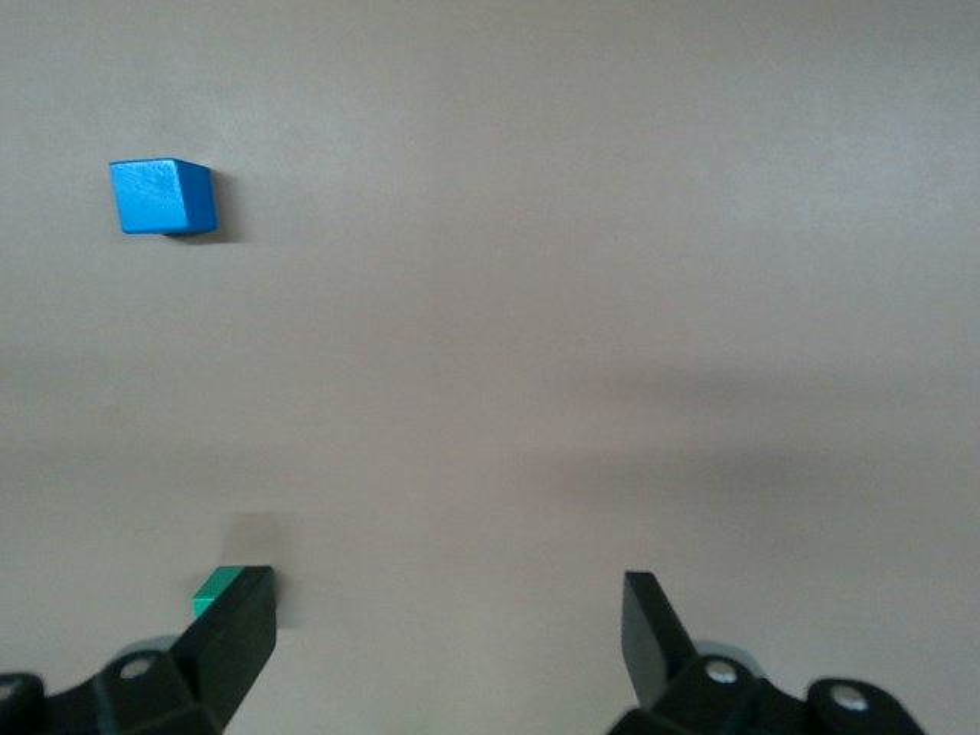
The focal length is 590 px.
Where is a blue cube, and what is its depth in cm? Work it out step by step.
Location: (164, 198)
Opposite edges: (161, 158), (166, 233)
Span in the image = √((166 − 161)² + (233 − 158)²) = 75 px
Real span ≈ 5.2 cm
Distance from the camera = focal length × real span ÷ span in the image = 590 × 5.2 ÷ 75 = 40.9 cm
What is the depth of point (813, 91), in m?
0.454
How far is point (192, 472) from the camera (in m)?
0.517
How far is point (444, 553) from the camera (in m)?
0.537
